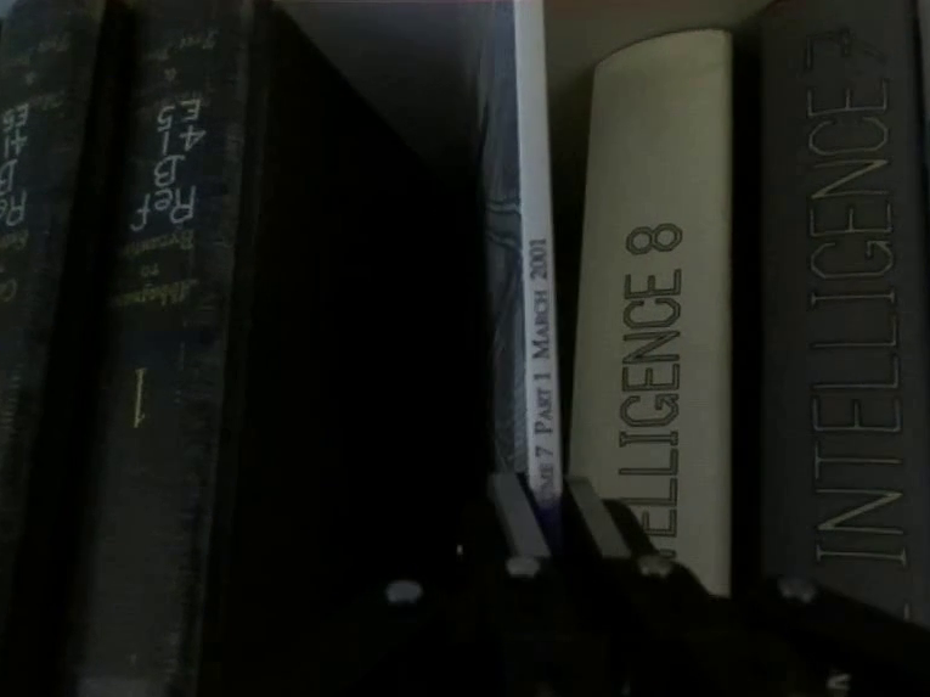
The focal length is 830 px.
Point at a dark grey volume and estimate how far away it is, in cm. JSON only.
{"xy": [854, 533], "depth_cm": 19.4}
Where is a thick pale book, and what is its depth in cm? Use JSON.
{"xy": [654, 314], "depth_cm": 23.3}
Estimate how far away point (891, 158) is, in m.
0.21
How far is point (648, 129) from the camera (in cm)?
24.7
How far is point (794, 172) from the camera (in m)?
0.22
